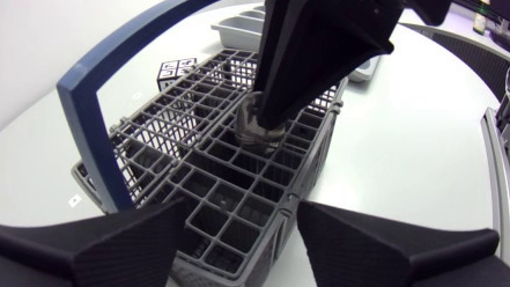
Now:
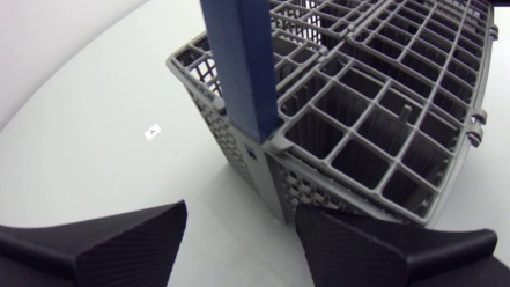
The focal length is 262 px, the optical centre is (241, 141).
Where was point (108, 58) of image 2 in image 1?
[38, 130]
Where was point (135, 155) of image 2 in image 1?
[63, 219]
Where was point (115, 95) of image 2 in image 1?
[45, 166]
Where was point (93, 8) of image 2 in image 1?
[27, 79]
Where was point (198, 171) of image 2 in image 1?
hidden
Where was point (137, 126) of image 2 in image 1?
[63, 194]
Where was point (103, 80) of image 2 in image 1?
[35, 151]
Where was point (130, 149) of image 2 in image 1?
[59, 214]
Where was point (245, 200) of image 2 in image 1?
hidden
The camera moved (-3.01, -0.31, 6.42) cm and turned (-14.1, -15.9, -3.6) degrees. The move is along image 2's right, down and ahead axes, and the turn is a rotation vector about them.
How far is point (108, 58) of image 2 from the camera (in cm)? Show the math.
Same point in image 1: (38, 130)
Lens distortion: too large to triangulate
Estimated depth ≈ 41.0 cm
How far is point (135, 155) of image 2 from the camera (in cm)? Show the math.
Same point in image 1: (63, 219)
Lens distortion: too large to triangulate
Estimated depth ≈ 26.7 cm
